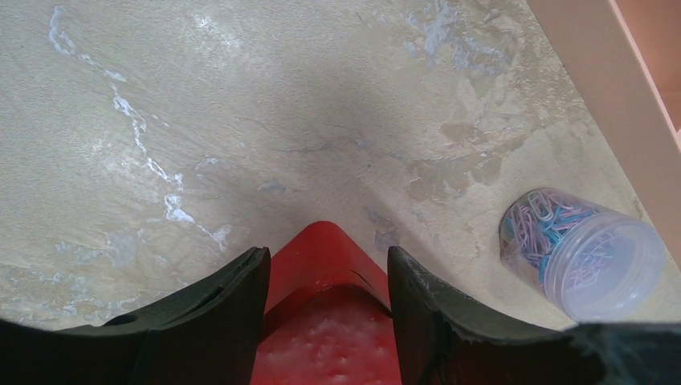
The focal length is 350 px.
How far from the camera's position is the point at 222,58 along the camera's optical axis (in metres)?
0.157

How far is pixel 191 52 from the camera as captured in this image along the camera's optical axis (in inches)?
6.04

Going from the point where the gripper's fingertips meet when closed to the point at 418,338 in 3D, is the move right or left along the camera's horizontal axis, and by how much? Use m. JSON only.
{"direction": "right", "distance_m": 0.026}

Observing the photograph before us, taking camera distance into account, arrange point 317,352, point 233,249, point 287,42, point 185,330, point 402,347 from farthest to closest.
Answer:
1. point 233,249
2. point 287,42
3. point 317,352
4. point 402,347
5. point 185,330

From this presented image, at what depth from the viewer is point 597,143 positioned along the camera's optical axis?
0.208m

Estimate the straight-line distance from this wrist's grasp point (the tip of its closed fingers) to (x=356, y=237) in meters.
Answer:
0.050

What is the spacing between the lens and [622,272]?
18.0 centimetres

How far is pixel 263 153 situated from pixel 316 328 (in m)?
0.089

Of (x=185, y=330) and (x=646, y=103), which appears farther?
(x=646, y=103)

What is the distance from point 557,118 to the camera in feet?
0.651

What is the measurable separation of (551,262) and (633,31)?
0.123m

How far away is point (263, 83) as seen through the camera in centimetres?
16.3

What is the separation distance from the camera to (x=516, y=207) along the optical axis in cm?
20.6

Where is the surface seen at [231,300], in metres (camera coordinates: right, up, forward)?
(-0.032, -0.029, 0.096)

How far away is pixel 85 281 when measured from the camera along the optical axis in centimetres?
17.5

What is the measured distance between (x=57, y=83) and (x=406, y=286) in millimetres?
167

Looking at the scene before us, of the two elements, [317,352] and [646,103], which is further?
[646,103]

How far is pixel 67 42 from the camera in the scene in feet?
0.472

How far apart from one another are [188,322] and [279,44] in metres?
0.131

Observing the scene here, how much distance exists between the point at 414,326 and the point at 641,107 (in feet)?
0.558

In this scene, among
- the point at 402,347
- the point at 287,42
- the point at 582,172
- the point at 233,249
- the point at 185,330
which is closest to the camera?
the point at 185,330

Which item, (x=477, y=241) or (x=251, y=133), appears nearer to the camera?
(x=251, y=133)

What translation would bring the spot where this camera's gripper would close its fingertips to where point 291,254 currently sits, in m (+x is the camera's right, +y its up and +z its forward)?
(-0.020, -0.005, 0.028)

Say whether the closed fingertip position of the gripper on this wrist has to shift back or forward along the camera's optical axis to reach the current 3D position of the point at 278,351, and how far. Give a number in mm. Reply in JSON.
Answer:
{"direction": "back", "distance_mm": 19}

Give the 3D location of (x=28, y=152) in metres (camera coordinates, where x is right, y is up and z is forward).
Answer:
(-0.142, 0.019, 0.153)

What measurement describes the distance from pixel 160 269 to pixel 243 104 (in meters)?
0.097

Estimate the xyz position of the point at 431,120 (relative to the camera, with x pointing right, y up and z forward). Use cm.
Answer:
(4.6, 4.0, 18.4)
